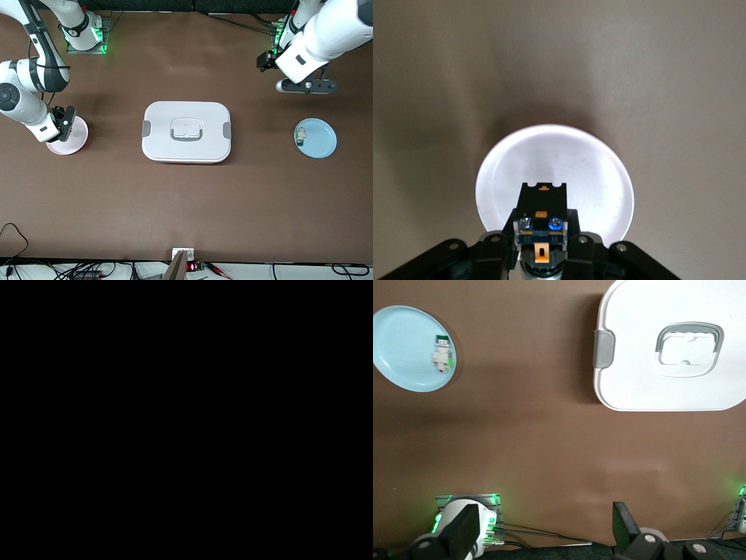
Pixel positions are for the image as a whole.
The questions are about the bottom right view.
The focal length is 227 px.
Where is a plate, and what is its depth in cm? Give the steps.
Position in the image: (402, 344)
Edges: (415, 308), (415, 392)
Span in the image = 392 - 308 = 84 px
Physical span: about 18.5 cm
Depth = focal length * physical span / span in the image = 227 * 18.5 / 84 = 50.0 cm
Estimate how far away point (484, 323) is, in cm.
50.2
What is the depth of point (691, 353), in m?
0.407
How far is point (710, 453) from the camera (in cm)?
69.9
